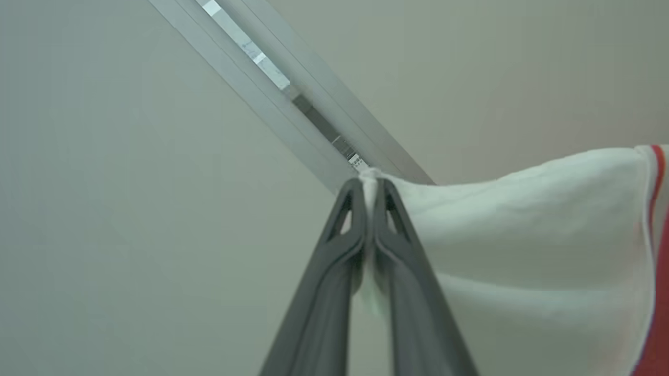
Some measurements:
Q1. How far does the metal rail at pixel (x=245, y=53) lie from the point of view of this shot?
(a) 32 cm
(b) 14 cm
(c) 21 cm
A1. (a)

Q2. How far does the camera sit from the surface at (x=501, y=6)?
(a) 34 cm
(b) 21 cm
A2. (a)

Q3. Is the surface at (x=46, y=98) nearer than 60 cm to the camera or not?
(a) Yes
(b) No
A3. (a)

